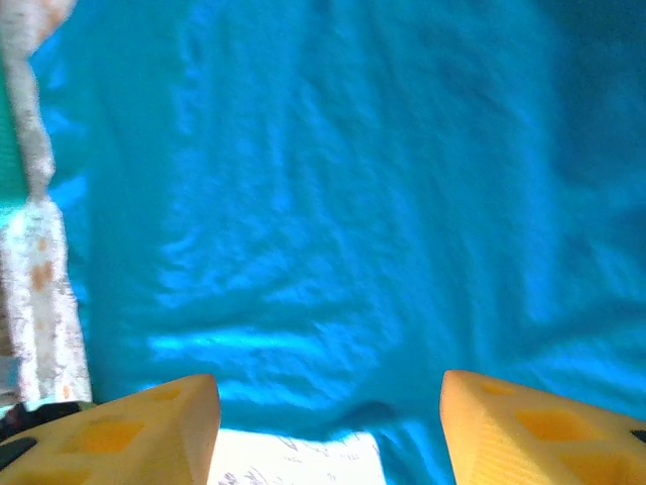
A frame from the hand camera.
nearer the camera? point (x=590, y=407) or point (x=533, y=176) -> point (x=590, y=407)
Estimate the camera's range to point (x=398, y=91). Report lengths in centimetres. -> 22.5
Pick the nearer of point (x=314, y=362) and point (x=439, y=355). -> point (x=439, y=355)
